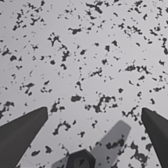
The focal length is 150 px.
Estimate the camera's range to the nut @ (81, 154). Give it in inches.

5.4 in

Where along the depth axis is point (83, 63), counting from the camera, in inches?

7.1 in

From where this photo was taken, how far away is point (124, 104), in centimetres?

16.1 cm

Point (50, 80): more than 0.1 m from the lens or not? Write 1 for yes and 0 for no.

1

